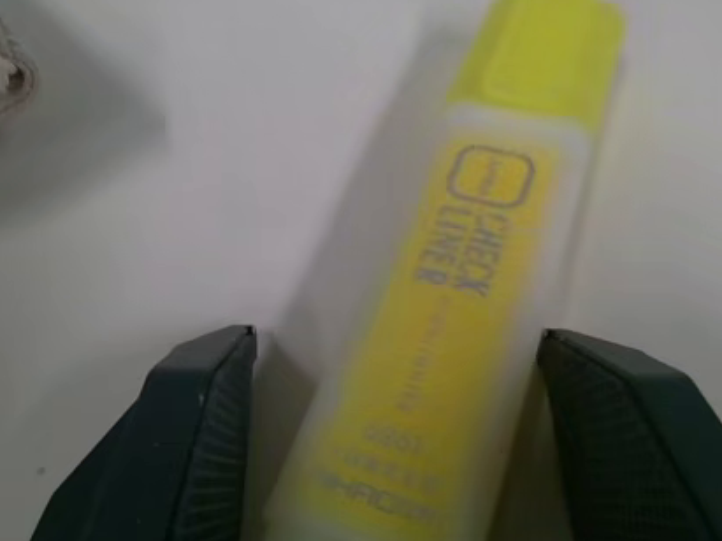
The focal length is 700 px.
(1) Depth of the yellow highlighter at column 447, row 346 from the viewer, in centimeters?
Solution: 9.2 centimetres
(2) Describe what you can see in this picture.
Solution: A slightly blurry yellow highlighter lies on a white surface between two dark gripper fingers, with part of a pale, rolled-looking object at the upper left edge.
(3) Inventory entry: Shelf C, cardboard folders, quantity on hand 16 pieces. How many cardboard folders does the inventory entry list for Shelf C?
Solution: The entry lists 16 pieces.
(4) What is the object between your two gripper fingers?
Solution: It is a yellow highlighter with a printed label.
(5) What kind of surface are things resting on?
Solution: A plain white surface.
